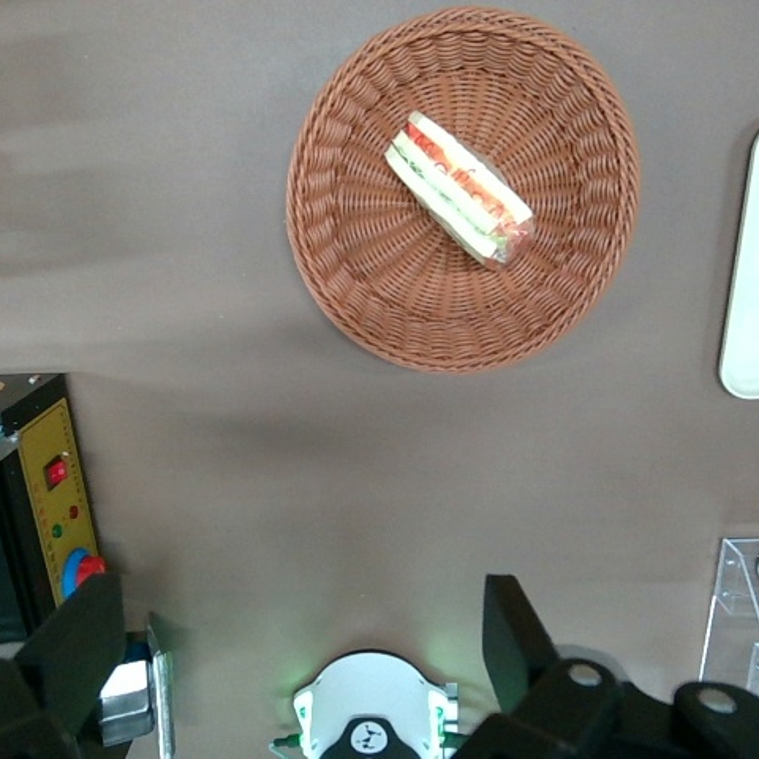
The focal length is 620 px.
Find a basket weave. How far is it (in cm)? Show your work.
Position in the image: (498, 78)
Endpoints: (333, 320), (592, 61)
Size in the image = √((592 - 333)² + (320 - 61)²) = 366 px
True size ≈ 29.1 cm
Depth = focal length · true size / size in the image = 620 · 29.1 / 366 = 49.3 cm
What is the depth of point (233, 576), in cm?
70.8
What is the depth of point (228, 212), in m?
0.57
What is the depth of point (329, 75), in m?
0.53
